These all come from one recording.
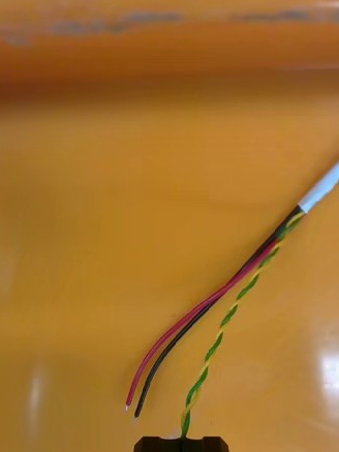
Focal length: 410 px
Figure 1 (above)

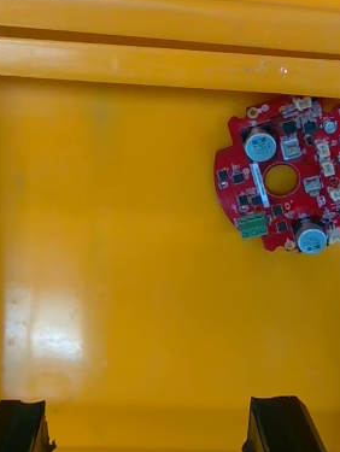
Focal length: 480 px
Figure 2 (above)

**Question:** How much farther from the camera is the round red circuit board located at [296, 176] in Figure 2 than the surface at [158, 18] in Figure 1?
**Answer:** 211 millimetres

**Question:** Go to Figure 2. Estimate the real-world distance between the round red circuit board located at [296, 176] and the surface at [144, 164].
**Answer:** 88 millimetres

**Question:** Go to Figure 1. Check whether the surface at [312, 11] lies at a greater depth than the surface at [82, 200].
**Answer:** nope

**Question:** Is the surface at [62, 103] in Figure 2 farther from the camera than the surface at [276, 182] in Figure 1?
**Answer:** yep

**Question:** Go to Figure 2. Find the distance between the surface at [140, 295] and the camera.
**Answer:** 305 millimetres

